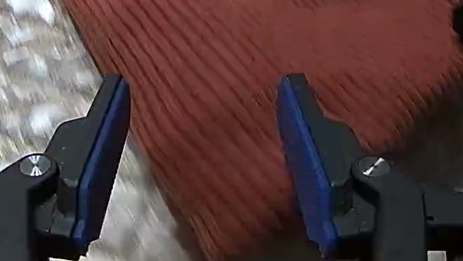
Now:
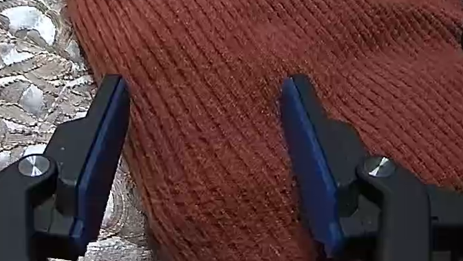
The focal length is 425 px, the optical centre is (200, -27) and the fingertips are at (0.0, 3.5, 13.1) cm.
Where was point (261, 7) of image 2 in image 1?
out of view
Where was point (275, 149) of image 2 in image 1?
[249, 84]
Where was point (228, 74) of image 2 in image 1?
[202, 29]
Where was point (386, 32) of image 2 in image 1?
out of view
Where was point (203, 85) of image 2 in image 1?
[181, 39]
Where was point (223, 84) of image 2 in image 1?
[199, 37]
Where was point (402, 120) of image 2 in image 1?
[372, 63]
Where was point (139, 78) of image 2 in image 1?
[126, 38]
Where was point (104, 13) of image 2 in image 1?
out of view
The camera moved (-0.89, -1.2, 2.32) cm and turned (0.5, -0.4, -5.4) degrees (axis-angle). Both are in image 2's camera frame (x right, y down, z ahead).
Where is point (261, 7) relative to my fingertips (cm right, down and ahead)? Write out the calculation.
Same point in image 1: out of view, so can't triangulate
Estimated depth ≈ 15.2 cm
Right of the camera = (x - centre x) · depth / focal length = (261 - 200) · 15.2 / 425 = 2.2 cm
Down from the camera = (y - centre y) · depth / focal length = (7 - (-27)) · 15.2 / 425 = 1.2 cm
From the fingertips = (right, down, depth) - fingertips = (2.2, 1.2, 15.2) - (0.0, 3.5, 13.1) = (2.2, -2.3, 2.1) cm
Would the fingertips close on that exact spot? no
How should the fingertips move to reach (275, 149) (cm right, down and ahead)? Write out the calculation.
Same point in image 1: (249, 84)
Lens distortion: too large to triangulate
Estimated depth ≈ 11.1 cm
Right of the camera ≈ 2.1 cm
Down from the camera ≈ 4.9 cm
From the fingertips = (right, down, depth) - fingertips = (2.1, 4.9, 11.1) - (0.0, 3.5, 13.1) = (2.1, 1.4, -2.0) cm
Would the fingertips close on that exact spot? maybe
